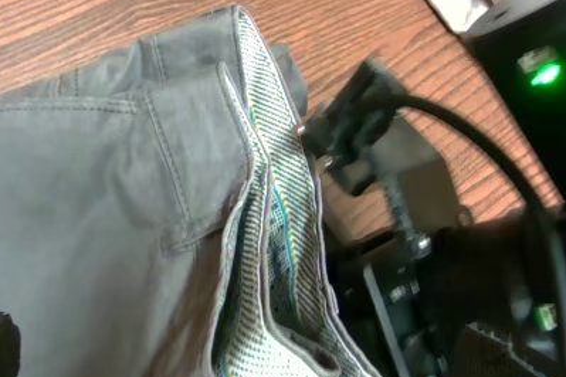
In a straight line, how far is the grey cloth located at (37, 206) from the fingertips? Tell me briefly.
Looks like 0.181 m.
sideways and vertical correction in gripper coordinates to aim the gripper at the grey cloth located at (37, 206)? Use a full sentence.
It's 0.106 m left and 0.048 m down in the gripper's frame.
